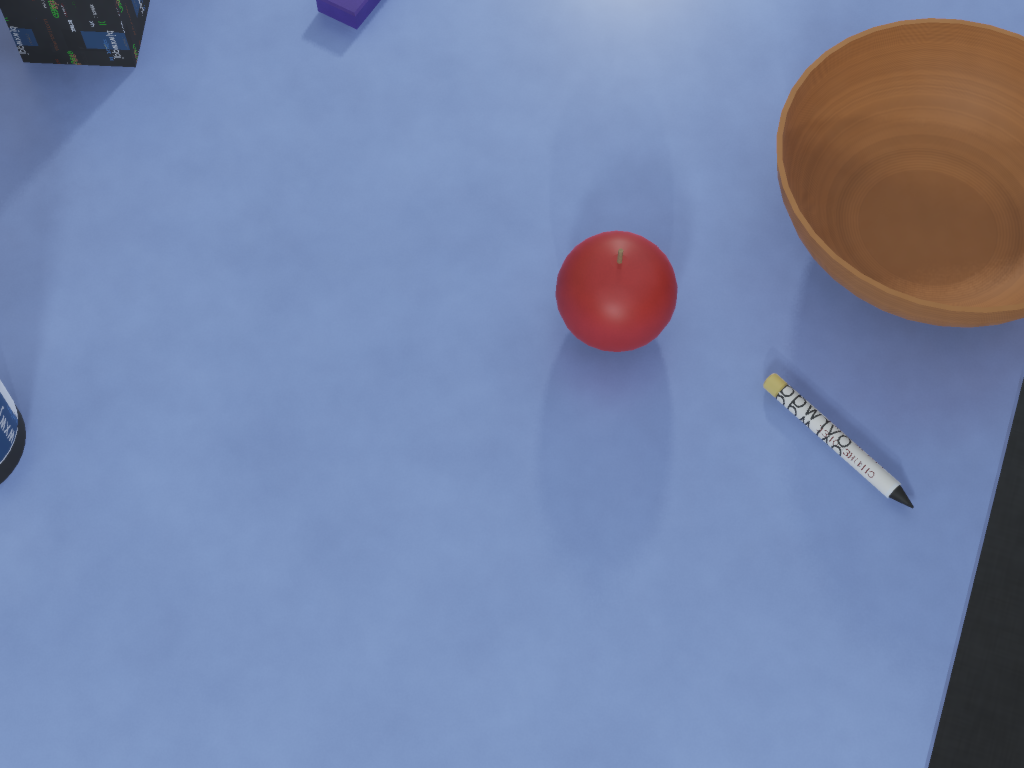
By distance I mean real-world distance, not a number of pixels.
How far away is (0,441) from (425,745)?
0.256m

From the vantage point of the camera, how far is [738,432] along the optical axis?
805mm

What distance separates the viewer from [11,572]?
771 millimetres

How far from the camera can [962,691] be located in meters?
1.497

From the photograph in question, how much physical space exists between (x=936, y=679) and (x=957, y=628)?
0.028 m

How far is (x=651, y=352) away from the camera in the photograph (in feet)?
2.715

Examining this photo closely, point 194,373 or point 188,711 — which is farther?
point 194,373

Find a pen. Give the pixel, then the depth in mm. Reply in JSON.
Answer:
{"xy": [836, 439], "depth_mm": 793}

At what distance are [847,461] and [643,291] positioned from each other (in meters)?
0.134

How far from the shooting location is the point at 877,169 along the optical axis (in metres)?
0.875

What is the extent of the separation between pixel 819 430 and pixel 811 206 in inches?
5.08

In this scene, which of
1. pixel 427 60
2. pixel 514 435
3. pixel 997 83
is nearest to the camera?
pixel 514 435

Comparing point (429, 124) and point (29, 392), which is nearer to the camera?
point (29, 392)

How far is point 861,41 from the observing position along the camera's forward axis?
2.763 ft

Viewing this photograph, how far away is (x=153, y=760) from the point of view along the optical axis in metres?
0.728

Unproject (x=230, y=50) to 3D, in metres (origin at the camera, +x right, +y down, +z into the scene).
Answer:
(-0.165, -0.195, 0.923)

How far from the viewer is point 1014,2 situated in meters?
0.938

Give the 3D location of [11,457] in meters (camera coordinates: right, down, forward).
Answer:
(-0.251, 0.037, 0.789)
